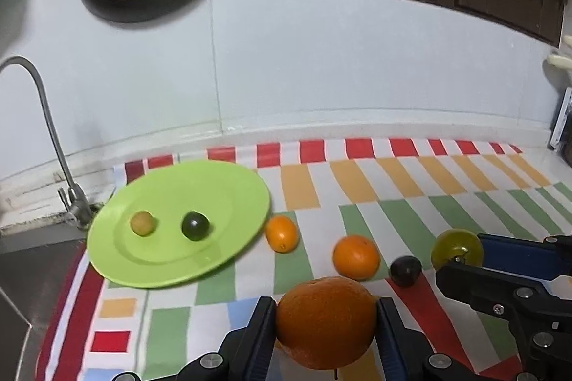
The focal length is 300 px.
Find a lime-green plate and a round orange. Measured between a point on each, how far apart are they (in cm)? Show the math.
Lime-green plate: at (224, 191), depth ≈ 34.6 cm
Round orange: at (280, 230), depth ≈ 27.2 cm
Offset across the image ≈ 9.4 cm
Depth offset = 34.6 - 27.2 = 7.4 cm
Straight-line distance = √(offset across the image² + depth offset²) = √(9.4² + 7.4²) = 12.0 cm
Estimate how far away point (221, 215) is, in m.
0.318
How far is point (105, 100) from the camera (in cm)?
32.0
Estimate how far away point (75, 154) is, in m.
0.349
